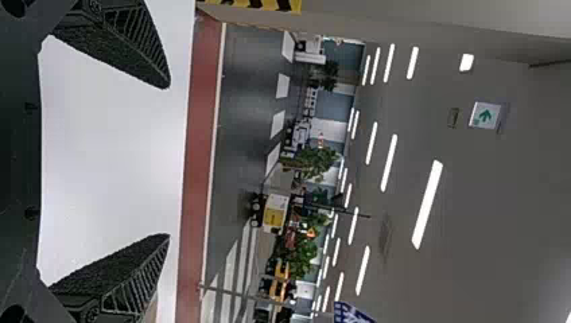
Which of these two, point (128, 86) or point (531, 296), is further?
point (531, 296)

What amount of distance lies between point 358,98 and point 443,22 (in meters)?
10.14

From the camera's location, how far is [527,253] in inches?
84.31

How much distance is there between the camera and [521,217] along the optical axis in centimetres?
225.0

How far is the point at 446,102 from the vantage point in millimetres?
3954

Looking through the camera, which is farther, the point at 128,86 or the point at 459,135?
the point at 459,135

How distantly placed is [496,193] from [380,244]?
3.65m

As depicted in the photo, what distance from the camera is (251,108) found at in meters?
4.52

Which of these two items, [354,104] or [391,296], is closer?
[391,296]

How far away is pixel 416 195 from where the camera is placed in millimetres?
4452

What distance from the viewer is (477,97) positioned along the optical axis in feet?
10.40

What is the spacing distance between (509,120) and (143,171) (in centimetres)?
310.8

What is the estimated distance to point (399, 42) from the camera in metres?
2.35

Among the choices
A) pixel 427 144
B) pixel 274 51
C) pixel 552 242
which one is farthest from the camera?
pixel 274 51

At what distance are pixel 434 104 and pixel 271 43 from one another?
289.8 centimetres

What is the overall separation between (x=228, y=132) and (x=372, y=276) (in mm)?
4581

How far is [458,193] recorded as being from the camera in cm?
324.7

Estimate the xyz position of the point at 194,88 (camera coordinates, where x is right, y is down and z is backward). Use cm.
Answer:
(-78.4, -62.3, -250.8)

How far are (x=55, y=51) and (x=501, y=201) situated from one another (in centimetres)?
310.1

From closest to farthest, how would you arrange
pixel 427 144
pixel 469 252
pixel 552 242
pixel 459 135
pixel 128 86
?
pixel 128 86 → pixel 552 242 → pixel 469 252 → pixel 459 135 → pixel 427 144

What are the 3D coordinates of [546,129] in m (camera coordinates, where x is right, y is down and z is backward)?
(1.940, -0.227, -2.151)

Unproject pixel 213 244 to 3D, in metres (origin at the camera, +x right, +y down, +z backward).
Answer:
(-0.931, 1.084, -3.754)

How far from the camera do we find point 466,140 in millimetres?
3261
